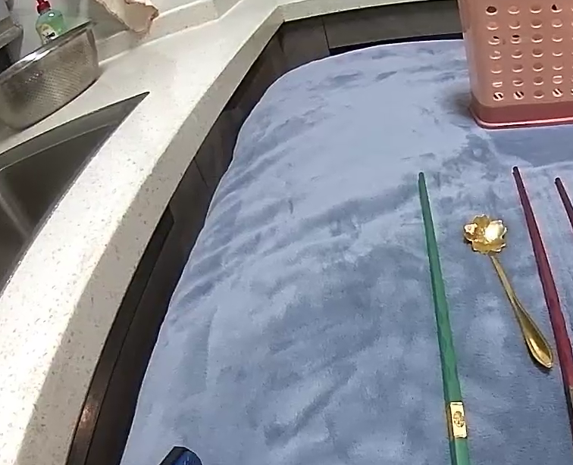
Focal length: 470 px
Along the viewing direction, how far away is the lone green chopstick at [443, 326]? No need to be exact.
about 245 mm
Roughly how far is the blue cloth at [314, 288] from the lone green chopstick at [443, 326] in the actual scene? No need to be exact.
about 87 mm
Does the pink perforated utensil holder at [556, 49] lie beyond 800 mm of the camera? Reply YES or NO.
NO
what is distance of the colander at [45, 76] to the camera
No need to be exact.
about 722 mm
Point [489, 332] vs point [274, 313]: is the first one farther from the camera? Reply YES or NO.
NO
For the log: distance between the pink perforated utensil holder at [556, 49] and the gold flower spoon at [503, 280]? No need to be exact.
about 238 mm
